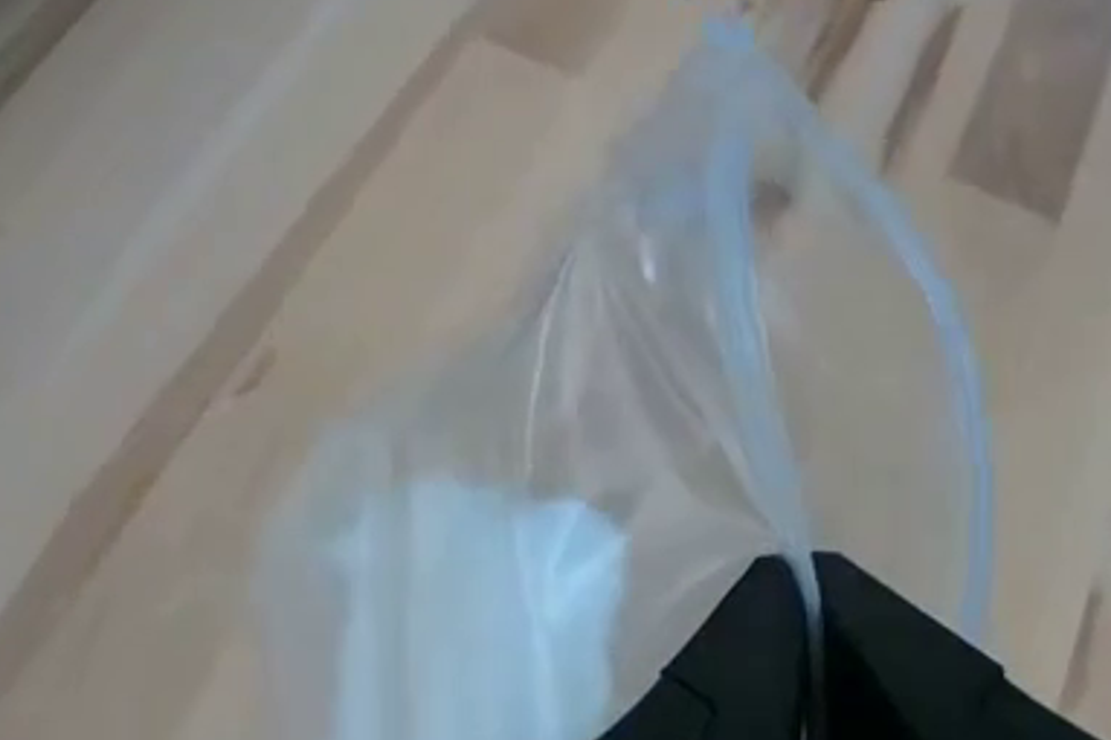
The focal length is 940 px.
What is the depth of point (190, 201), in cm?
29.7
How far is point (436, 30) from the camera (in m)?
0.333
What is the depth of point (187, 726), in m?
0.244
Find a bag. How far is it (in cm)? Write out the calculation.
Position in the image: (715, 413)
Endpoints: (279, 510), (952, 298)
Apparent span = sqrt((952 - 279)**2 + (510 - 298)**2) = 706 px
Actual span ~ 22.3 cm
Distance = focal length * actual span / apparent span = 940 * 22.3 / 706 = 29.7 cm
